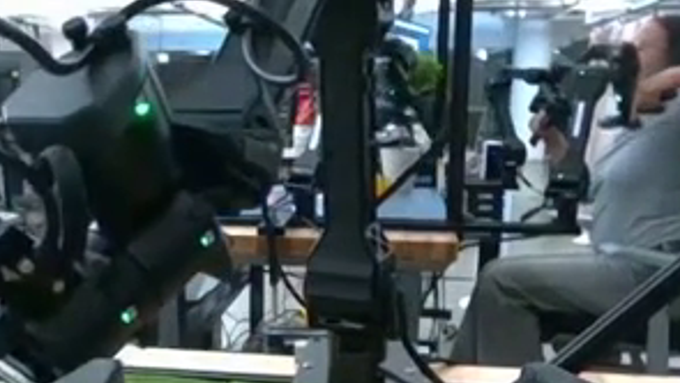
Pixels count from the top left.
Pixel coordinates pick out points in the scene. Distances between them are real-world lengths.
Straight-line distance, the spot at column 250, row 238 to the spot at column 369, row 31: 106.8cm.
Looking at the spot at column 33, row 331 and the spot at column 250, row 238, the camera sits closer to the spot at column 33, row 331.
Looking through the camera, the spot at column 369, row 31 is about 56.8cm away.
